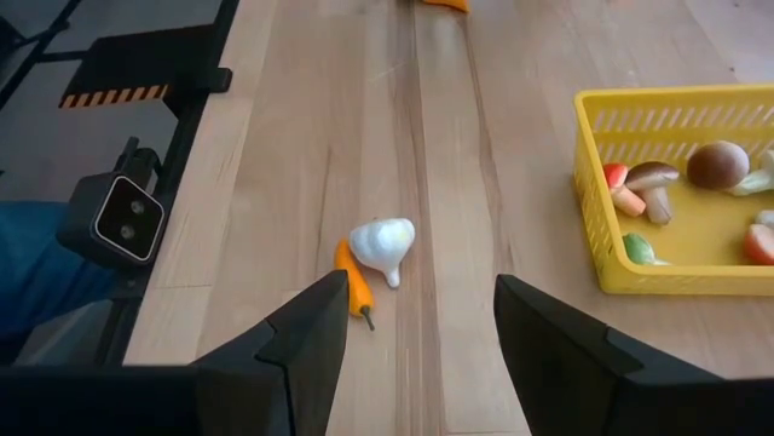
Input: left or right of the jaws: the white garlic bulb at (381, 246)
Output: Left
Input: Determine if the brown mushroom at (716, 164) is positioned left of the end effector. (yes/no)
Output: No
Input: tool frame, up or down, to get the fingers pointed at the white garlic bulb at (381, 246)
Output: Down
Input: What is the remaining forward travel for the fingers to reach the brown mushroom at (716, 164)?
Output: Approx. 0.126 m
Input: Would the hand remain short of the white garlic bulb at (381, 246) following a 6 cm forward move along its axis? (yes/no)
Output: Yes
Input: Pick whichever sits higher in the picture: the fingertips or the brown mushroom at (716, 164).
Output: The brown mushroom at (716, 164)
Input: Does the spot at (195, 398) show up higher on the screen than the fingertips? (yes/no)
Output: No
